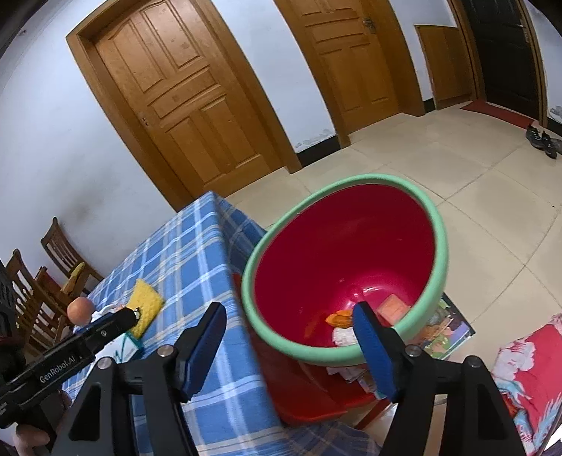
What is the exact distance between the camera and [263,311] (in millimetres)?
265

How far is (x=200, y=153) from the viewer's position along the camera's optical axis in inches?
64.79

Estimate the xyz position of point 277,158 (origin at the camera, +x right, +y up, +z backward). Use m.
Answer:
(-0.034, 0.567, -1.806)

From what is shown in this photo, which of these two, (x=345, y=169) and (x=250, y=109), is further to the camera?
(x=250, y=109)

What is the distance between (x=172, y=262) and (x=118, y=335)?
215 millimetres

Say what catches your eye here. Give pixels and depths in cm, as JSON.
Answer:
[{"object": "red stool", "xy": [317, 397], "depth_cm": 24.3}, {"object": "white tissue", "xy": [343, 336], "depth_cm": 36.4}, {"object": "bin", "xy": [343, 241], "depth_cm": 37.9}, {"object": "small orange carton", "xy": [392, 308], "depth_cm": 34.8}]

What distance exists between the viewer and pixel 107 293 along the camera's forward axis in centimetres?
40.7

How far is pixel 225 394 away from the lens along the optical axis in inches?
5.85

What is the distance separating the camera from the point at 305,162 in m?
1.67

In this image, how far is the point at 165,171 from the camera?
1.54m

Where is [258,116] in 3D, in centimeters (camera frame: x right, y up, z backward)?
(-17.0, 83.0, -155.1)

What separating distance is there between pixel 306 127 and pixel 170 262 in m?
1.46

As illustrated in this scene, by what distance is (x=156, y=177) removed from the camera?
142.9 centimetres

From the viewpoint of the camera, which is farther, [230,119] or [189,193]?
[189,193]

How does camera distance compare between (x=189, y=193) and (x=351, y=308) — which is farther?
(x=189, y=193)

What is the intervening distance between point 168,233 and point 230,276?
252 millimetres

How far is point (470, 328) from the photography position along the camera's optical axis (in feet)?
0.93

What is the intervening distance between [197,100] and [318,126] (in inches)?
36.00
